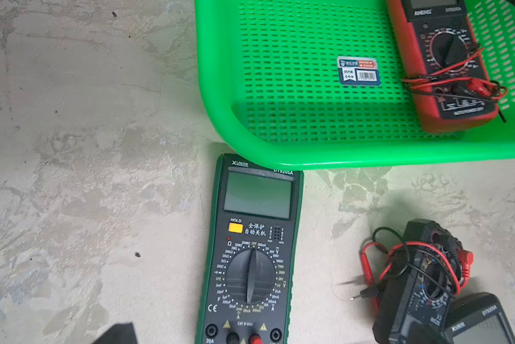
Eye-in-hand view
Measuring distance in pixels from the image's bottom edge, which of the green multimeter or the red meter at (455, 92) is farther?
the red meter
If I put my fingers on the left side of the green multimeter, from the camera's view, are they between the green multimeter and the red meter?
no
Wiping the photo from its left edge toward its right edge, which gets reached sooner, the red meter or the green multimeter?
the green multimeter
